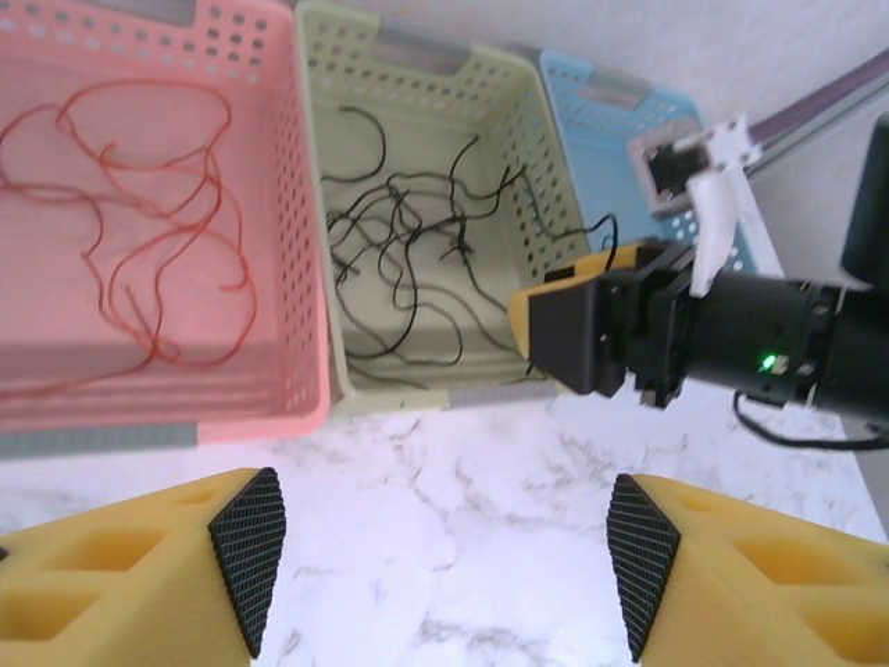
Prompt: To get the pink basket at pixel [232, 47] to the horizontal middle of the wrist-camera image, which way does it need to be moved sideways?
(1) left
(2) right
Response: 2

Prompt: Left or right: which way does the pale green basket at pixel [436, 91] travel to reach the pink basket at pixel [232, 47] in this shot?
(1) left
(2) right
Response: 1

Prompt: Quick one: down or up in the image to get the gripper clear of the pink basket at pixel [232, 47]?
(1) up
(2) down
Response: 2

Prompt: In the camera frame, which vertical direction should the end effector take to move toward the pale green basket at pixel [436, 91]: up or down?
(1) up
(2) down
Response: 1

